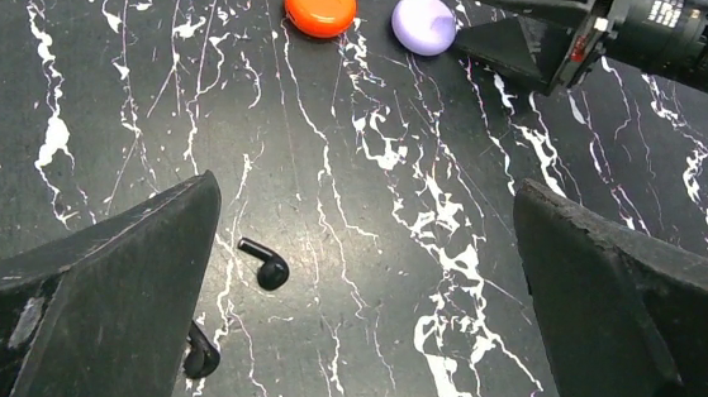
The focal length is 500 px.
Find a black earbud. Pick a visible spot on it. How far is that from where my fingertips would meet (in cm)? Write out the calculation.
Where the fingertips would meet: at (363, 189), depth: about 14.9 cm
Black earbud: at (272, 273), depth: about 26.5 cm
Forward = object depth - fingertip depth = 26.5 - 14.9 = 11.6 cm
Right of the fingertips: about -5.0 cm
Down from the fingertips: about 6.0 cm
Distance = sqrt(forward^2 + right^2 + down^2) = sqrt(11.6^2 + (-5.0)^2 + 6.0^2) = 14.0 cm
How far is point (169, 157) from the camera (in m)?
0.276
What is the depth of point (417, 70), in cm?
36.5
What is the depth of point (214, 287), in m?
0.259
